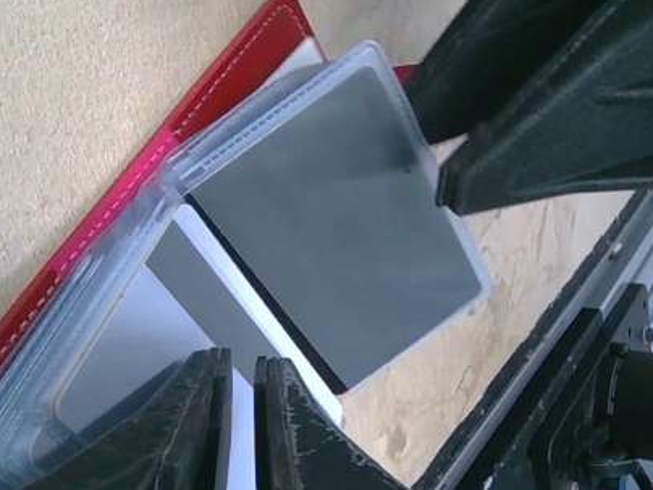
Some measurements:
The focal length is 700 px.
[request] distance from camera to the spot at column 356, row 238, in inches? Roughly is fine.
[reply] 7
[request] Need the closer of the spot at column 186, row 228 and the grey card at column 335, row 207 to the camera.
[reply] spot at column 186, row 228
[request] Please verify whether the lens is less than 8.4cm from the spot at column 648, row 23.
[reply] no
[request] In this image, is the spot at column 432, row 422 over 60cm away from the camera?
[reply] no
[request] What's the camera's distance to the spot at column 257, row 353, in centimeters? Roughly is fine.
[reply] 16
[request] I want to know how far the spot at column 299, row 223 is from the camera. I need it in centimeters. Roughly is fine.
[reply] 17
